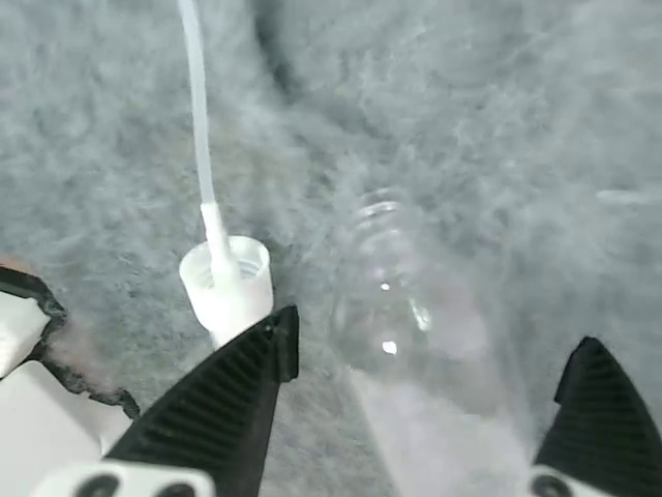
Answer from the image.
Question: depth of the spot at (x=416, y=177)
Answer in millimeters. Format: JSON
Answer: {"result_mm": 118}

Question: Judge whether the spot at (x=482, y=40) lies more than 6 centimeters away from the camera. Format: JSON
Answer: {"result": true}

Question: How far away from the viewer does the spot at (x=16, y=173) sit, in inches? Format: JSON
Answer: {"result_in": 5.7}

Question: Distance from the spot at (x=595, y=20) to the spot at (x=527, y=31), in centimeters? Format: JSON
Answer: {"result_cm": 1.4}

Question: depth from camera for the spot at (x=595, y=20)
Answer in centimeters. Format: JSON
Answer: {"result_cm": 9.6}

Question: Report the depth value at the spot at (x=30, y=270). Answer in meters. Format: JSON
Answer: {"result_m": 0.162}

